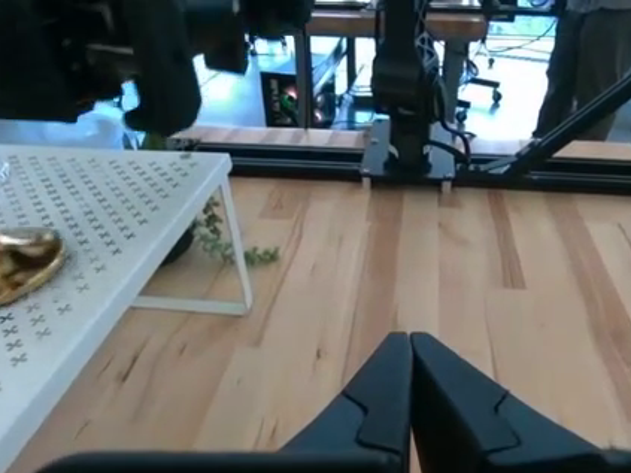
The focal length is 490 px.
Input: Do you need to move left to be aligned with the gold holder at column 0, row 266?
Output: Yes.
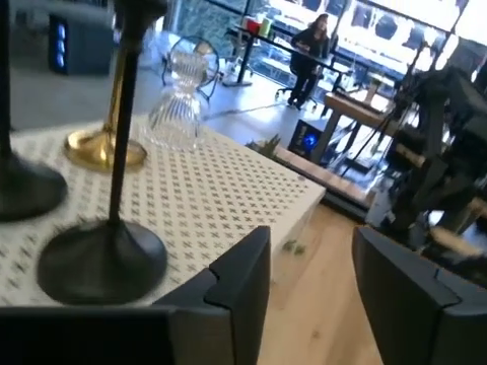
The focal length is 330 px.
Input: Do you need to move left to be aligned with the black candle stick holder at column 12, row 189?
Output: Yes.
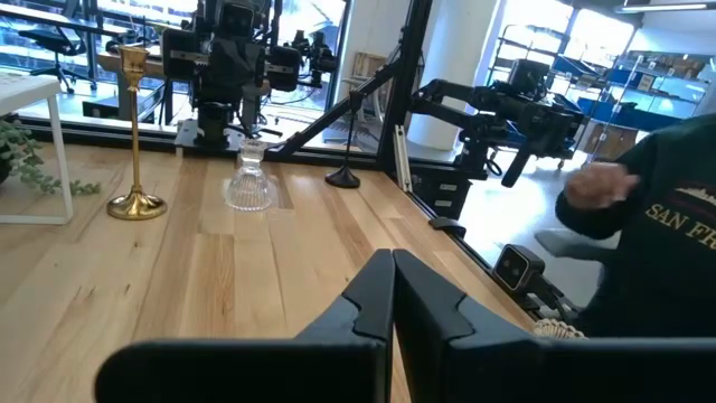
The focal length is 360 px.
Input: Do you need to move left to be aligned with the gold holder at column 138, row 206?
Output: Yes.
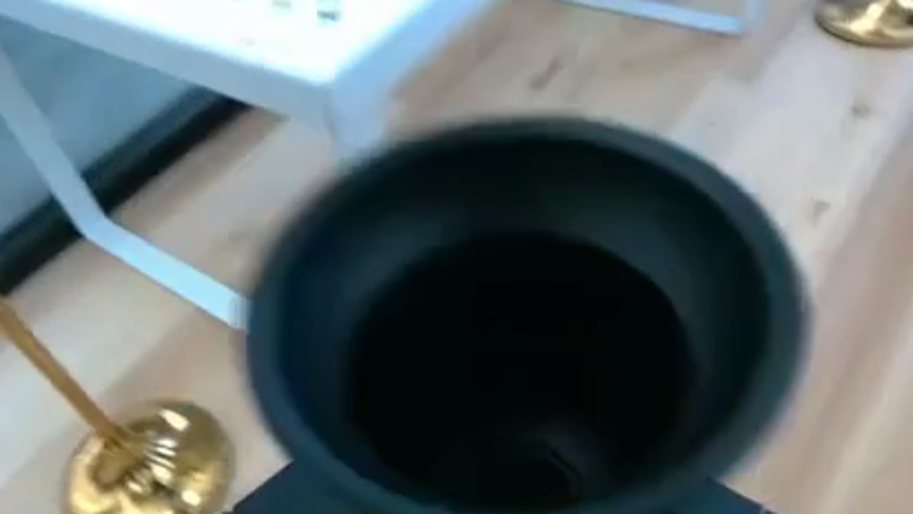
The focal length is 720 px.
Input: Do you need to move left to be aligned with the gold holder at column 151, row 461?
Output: Yes.
